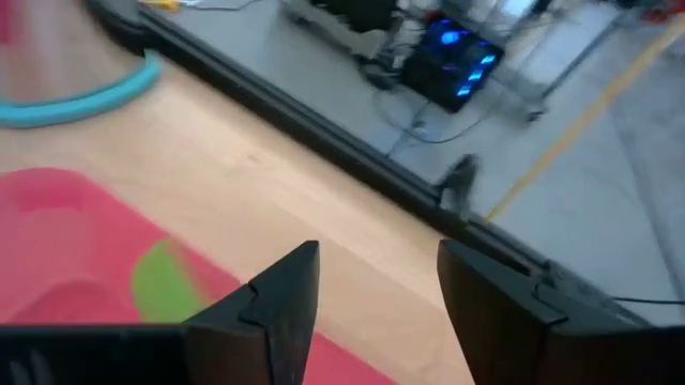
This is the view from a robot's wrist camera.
Query: How far am I from the red tray at (64,235), measured at the fingertips?
Result: 6.5 inches
Query: The gripper needs to line up with the green utensil at (166,283); what side-to-side move does that take?
Result: left: 4.0 inches
Query: find the forward offset of the green utensil at (166,283) from the fingertips along the approach axis
Result: 2.1 inches
